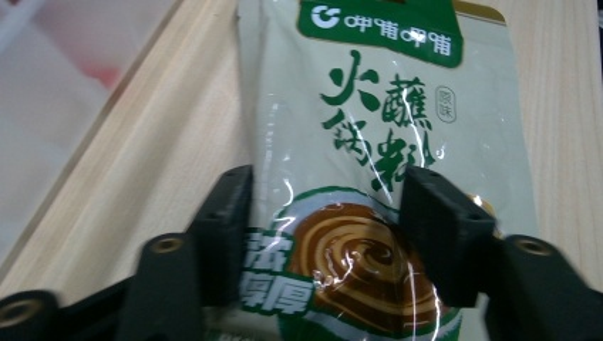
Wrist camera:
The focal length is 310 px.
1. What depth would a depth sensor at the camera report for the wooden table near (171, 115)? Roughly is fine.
The wooden table near (171, 115) sits about 12 centimetres away.
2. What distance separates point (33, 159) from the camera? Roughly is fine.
9 centimetres, roughly.
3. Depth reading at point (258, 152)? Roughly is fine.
9 centimetres or so.
